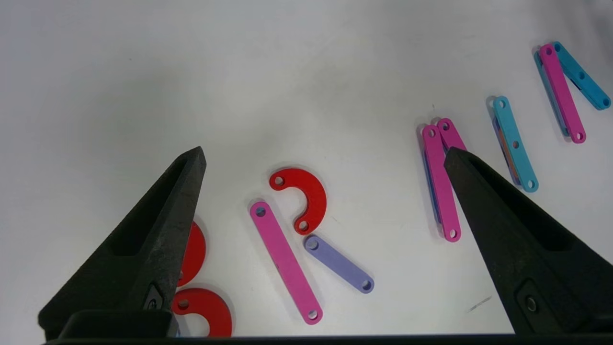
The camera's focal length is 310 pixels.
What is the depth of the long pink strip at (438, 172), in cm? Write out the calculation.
Real size ≈ 13.0 cm
Endpoints: (429, 125), (453, 241)
Size in the image = √((453 - 429)² + (241 - 125)²) = 118 px
Distance = focal length × real size / size in the image = 310 × 13.0 / 118 = 34.2 cm
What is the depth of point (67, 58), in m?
0.276
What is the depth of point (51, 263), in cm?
26.4
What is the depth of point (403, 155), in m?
0.339
